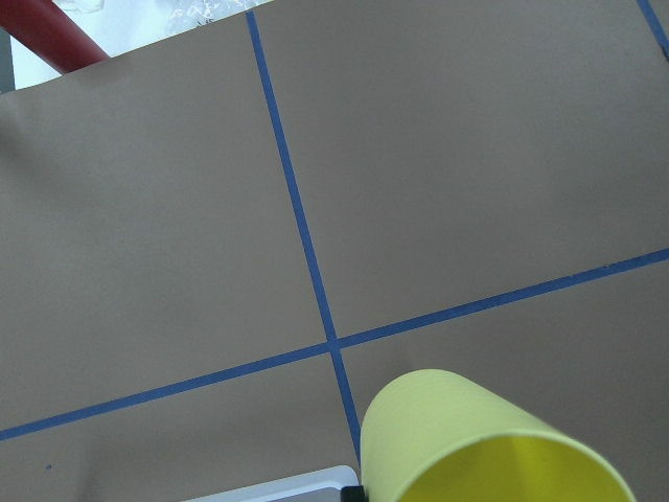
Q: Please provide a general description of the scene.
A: A grey surface is divided by intersecting blue lines. A pale yellow cup appears at the lower right, beside the edge of a white object with a rounded corner. Part of a red, rod-like object and some clear, crinkled material are visible near the top left.
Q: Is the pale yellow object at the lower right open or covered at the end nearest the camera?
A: It is open at the end nearest the camera.
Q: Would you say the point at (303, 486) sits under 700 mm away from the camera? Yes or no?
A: Yes
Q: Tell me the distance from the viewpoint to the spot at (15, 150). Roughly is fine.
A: 586 mm
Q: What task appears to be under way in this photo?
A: Apparently handling or moving a cup.
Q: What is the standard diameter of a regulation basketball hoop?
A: A regulation basketball hoop has an inside diameter of 18 inches, or about 46 centimetres.
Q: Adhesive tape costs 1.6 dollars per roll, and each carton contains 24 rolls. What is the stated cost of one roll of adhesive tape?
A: 1.6 dollars per roll.
